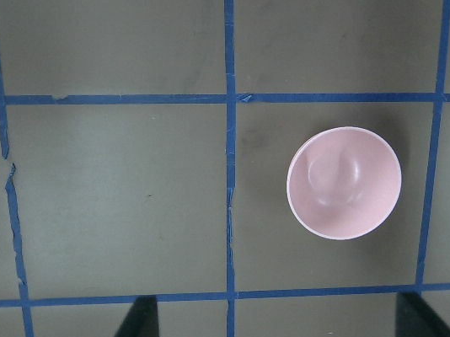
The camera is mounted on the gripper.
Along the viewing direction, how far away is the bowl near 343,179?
Estimated at 451 mm.

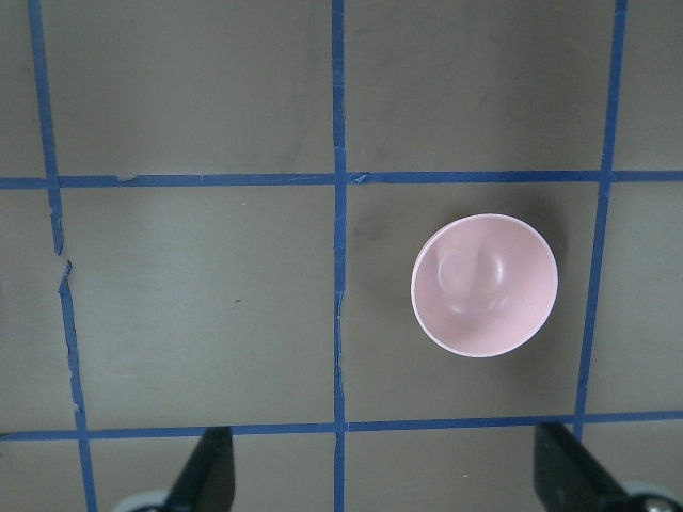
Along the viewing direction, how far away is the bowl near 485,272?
Estimated at 447 mm.

